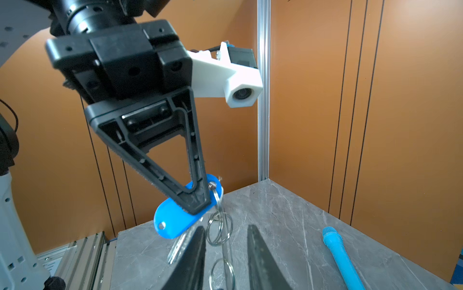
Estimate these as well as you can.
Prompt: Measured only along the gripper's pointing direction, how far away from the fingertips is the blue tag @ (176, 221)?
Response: Looking down the gripper's axis, the fingertips are behind the blue tag @ (176, 221) by 1.1 cm.

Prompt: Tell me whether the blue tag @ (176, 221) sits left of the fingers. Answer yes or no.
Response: Yes

